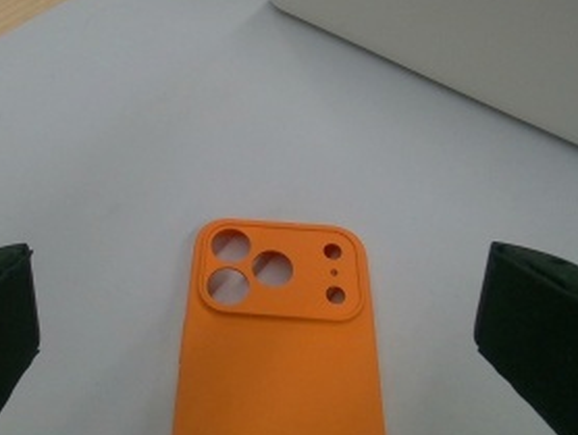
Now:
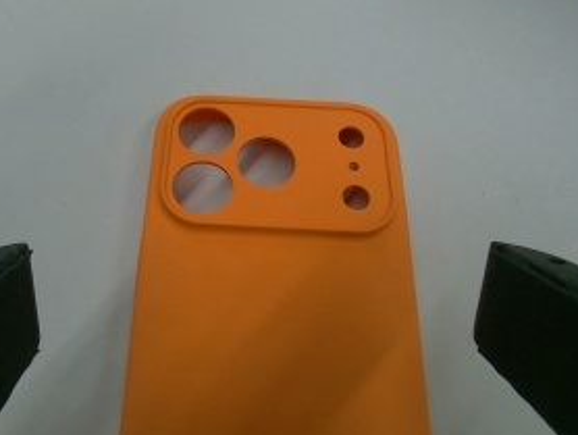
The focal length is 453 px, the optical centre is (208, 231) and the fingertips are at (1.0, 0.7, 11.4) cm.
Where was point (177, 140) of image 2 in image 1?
[210, 250]
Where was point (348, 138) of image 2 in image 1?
[330, 252]
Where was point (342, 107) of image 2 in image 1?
[326, 229]
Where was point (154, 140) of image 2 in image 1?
[194, 250]
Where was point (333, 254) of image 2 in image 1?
[320, 336]
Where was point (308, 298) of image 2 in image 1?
[301, 367]
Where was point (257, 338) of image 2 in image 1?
[265, 394]
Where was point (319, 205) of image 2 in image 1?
[309, 299]
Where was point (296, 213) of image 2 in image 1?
[293, 305]
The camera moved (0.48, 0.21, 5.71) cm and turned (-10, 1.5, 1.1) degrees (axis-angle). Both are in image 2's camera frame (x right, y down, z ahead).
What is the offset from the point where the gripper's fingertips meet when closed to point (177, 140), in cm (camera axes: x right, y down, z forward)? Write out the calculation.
Match in image 1: (210, 250)
Lens distortion: small
With the camera's turn undone = (210, 250) rotated by (10, -1.5, -1.1) degrees = (198, 171)
Parallax in y = 171 - 140 = 31 px
Pixels from centre = 171 - 231 = -60 px
Depth = (focal length × move down - pixels from centre × move ahead) / parallax = (453 × 0.21 - (-60) × 5.71) / 31 = (95.13 - (-342.6)) / 31 = 437.73 / 31 = 14.1 cm
Right of the camera = (x - centre x) × depth / focal length = (177 - 208) × 14.1 / 453 = -1.0 cm
Down from the camera = (y - centre y) × depth / focal length = (140 - 231) × 14.1 / 453 = -2.8 cm
From the fingertips = (right, down, depth) - fingertips = (-1.0, -2.8, 14.1) - (1.0, 0.7, 11.4) = (-2.0, -3.5, 2.7) cm
Between the fingers? no
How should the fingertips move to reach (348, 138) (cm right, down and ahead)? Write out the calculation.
Match in image 1: (330, 252)
Lens distortion: small
With the camera's turn undone = (330, 252) rotated by (10, -1.5, -1.1) degrees = (318, 170)
Parallax in y = 170 - 138 = 32 px
Pixels from centre = 170 - 231 = -61 px
Depth = (focal length × move down - pixels from centre × move ahead) / parallax = (453 × 0.21 - (-61) × 5.71) / 32 = (95.13 - (-348.31)) / 32 = 443.44 / 32 = 13.9 cm
Right of the camera = (x - centre x) × depth / focal length = (348 - 208) × 13.9 / 453 = 4.3 cm
Down from the camera = (y - centre y) × depth / focal length = (138 - 231) × 13.9 / 453 = -2.9 cm
From the fingertips = (right, down, depth) - fingertips = (4.3, -2.9, 13.9) - (1.0, 0.7, 11.4) = (3.3, -3.6, 2.5) cm
Between the fingers? no
